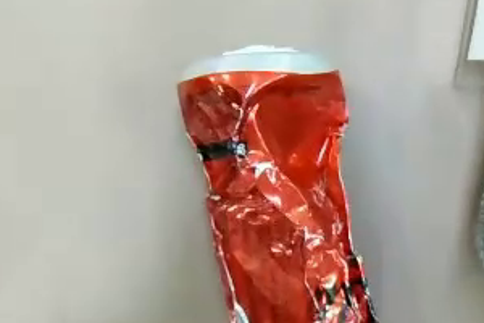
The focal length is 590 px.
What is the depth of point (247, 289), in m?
0.18
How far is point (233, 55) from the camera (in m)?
0.17
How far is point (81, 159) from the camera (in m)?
0.21
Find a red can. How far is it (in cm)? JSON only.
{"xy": [281, 249], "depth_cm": 17.8}
